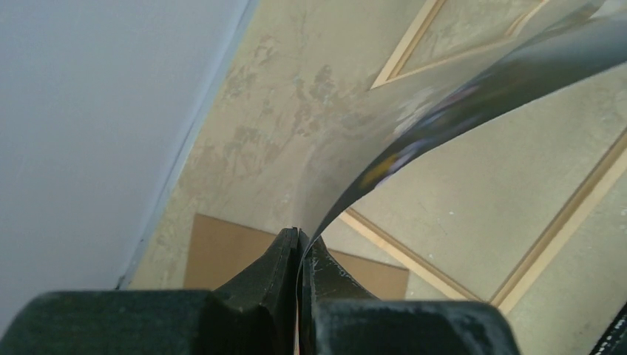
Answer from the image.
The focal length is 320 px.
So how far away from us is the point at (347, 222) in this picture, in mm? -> 520 mm.
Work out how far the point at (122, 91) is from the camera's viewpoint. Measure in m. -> 0.480 m.
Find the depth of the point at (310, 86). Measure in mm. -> 547 mm.
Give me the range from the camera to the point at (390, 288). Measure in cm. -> 49.5 cm.
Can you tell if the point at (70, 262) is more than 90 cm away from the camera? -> No.
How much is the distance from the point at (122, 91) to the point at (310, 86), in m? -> 0.295 m.
